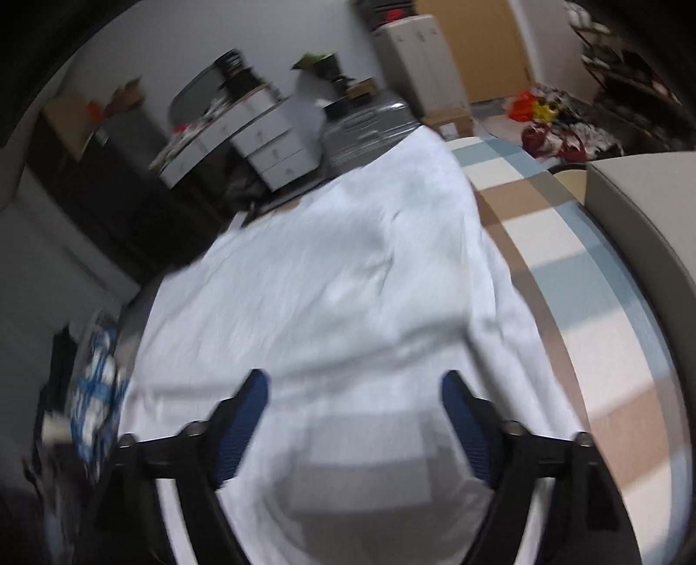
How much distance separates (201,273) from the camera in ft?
1.191

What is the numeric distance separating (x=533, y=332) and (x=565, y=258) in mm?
102

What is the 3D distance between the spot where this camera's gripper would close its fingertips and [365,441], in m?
0.058

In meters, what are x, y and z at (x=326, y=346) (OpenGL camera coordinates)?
(-0.022, -0.033, -0.194)

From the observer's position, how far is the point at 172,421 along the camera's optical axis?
9.96 inches

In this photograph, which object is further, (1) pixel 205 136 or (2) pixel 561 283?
(1) pixel 205 136

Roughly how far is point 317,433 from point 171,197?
2.001 metres

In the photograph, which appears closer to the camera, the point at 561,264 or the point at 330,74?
the point at 561,264

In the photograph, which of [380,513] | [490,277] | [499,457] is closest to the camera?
[499,457]

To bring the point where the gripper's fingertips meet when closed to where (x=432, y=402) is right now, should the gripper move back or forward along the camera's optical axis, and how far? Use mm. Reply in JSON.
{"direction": "forward", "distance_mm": 28}

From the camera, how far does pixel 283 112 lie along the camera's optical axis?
1.178 meters

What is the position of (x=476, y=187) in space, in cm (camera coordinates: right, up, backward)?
(14.3, 13.5, -27.5)

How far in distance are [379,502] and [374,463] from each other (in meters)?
0.026

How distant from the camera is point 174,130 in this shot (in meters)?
1.181

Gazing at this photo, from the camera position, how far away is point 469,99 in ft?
4.491

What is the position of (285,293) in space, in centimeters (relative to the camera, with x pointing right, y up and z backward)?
(-6.3, 0.7, -23.2)

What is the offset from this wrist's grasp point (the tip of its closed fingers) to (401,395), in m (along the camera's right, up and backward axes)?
(0.029, -0.026, -0.040)

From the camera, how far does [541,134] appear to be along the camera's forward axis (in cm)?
72.3

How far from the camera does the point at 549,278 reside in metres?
0.178

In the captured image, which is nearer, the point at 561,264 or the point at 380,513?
the point at 380,513

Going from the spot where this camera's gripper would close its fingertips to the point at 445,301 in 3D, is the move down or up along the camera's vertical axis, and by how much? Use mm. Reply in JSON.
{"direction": "up", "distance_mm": 36}

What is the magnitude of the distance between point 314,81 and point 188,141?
0.892 meters

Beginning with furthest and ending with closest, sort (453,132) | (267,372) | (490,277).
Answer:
1. (453,132)
2. (267,372)
3. (490,277)

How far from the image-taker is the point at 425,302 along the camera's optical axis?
0.562ft

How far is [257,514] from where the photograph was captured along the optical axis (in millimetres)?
136

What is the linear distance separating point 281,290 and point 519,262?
0.212 m

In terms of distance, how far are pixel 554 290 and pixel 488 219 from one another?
0.346ft
